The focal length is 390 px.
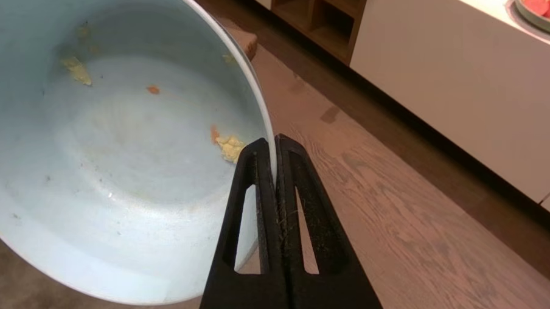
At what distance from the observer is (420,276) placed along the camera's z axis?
900 mm

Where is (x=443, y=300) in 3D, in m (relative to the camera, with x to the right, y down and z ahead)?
(0.361, 0.317, 0.868)

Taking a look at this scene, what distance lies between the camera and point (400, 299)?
0.86 metres

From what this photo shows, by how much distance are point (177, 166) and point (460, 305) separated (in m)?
0.87

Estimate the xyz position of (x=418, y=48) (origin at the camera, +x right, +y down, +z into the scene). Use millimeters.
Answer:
(346, -260, 1000)

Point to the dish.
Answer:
(92, 140)

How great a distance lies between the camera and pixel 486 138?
97.1cm

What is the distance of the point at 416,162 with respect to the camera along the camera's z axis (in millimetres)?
1130

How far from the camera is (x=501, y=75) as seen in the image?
0.87 meters

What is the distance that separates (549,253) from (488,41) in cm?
53.2

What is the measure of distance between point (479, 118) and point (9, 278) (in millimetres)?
1105

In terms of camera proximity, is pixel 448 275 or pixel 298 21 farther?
pixel 298 21

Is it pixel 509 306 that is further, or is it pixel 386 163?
pixel 386 163

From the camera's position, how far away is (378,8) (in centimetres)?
103.4

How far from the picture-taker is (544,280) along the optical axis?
936mm

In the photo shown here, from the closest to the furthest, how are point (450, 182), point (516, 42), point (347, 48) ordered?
point (516, 42) < point (450, 182) < point (347, 48)

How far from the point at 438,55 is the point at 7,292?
1.09 m

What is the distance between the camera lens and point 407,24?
0.99 meters
